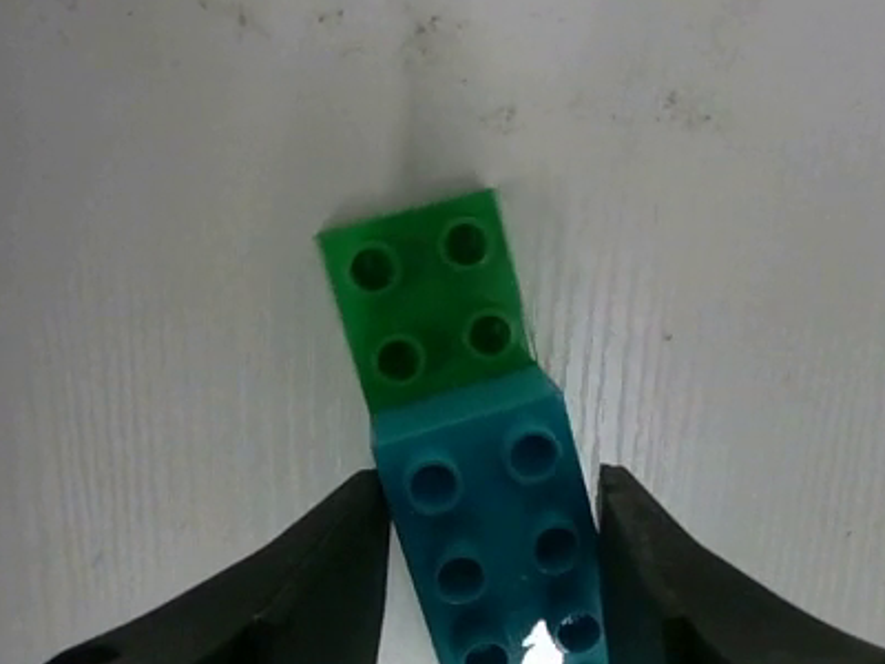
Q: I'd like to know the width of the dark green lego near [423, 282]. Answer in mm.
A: 30 mm.
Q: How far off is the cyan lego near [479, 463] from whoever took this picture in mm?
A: 139 mm.
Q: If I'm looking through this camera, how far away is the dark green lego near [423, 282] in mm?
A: 148 mm.
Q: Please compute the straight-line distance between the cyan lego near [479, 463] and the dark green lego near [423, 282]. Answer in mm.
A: 32 mm.
